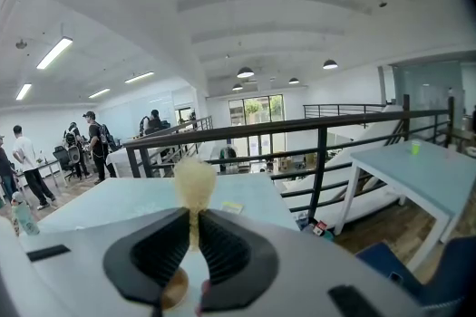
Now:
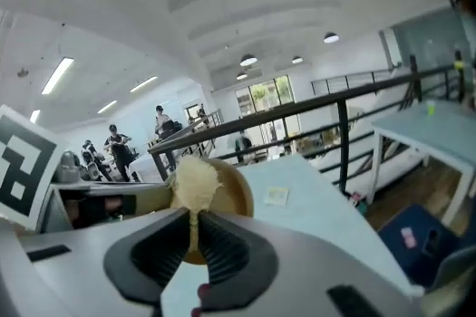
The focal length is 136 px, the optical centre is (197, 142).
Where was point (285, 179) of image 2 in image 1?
[244, 196]
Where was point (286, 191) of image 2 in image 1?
[241, 208]
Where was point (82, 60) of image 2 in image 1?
[82, 43]
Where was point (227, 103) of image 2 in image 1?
[219, 112]
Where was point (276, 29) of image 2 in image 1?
[279, 48]
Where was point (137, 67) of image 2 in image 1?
[136, 60]
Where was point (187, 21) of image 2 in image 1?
[193, 24]
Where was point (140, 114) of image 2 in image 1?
[132, 107]
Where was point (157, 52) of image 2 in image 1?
[154, 50]
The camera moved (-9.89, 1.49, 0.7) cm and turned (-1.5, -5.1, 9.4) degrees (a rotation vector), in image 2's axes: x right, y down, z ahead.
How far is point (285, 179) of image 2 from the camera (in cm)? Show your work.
Match in image 1: (244, 196)
Lens distortion: too large to triangulate
Depth ~ 53.0 cm
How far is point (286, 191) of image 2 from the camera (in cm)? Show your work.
Match in image 1: (241, 208)
Lens distortion: too large to triangulate
Depth ~ 46.3 cm
